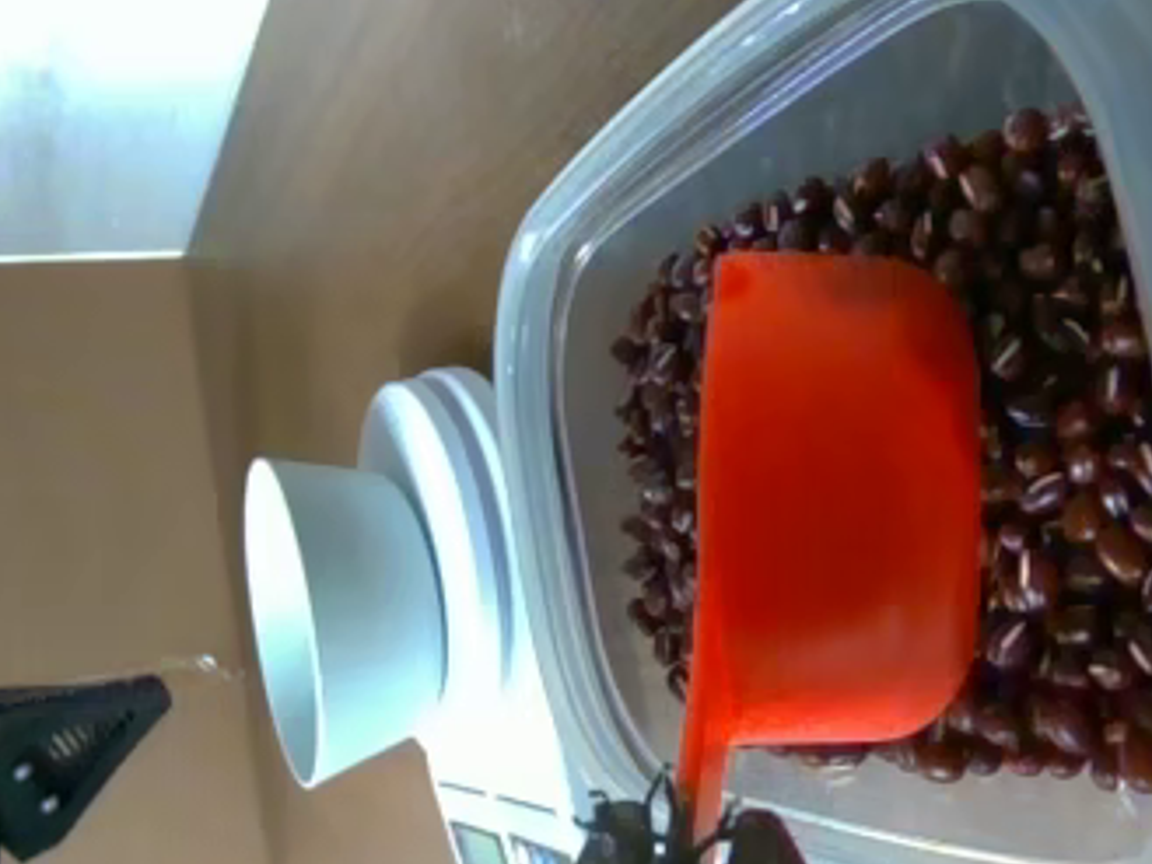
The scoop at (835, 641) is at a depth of 0.120 m.
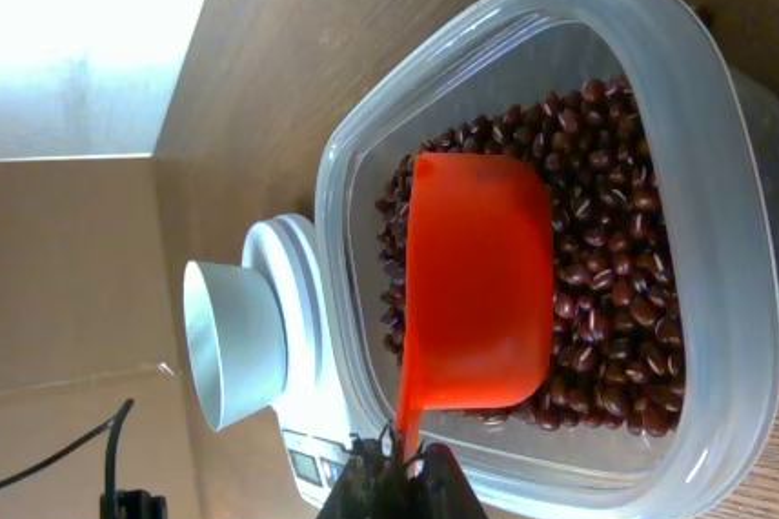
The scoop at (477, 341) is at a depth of 0.118 m.
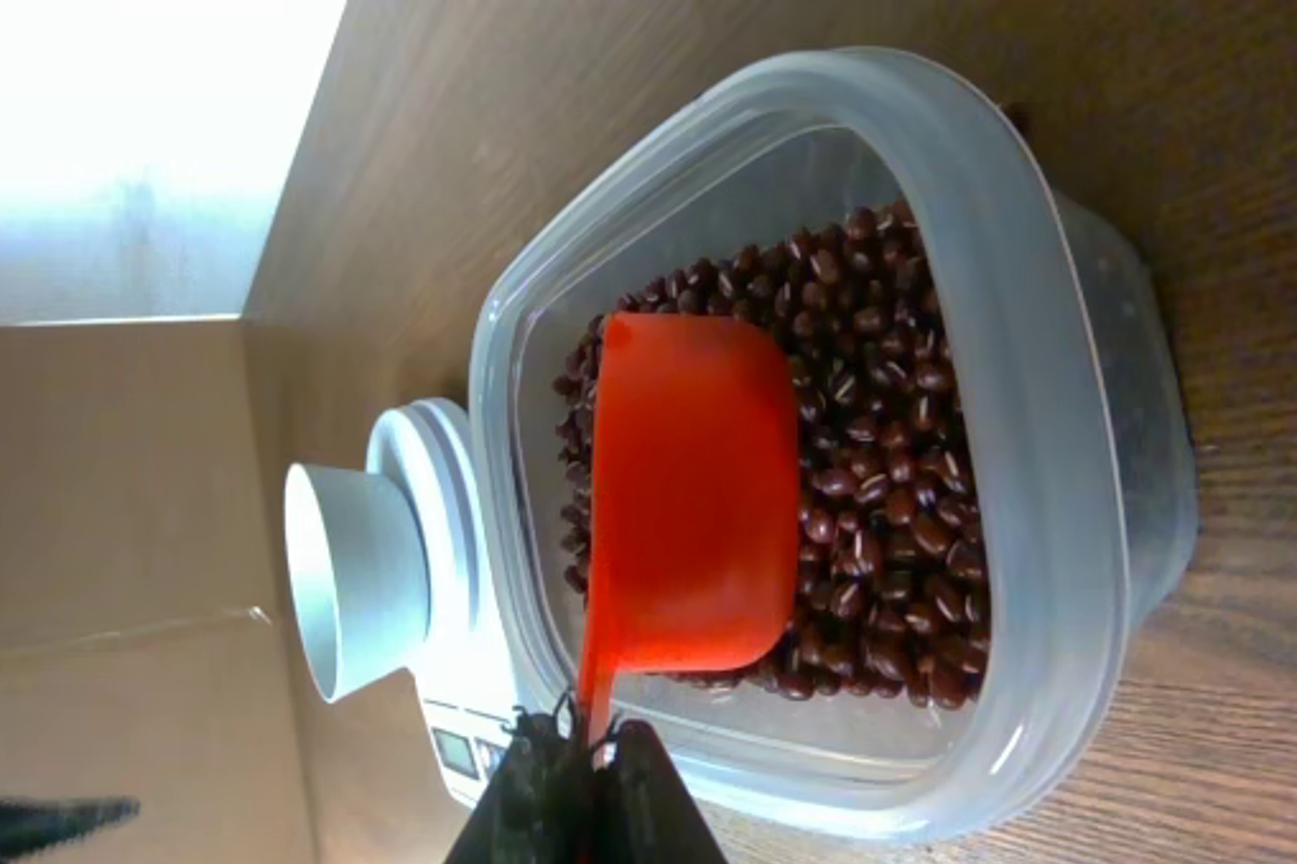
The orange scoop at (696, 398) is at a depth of 0.128 m.
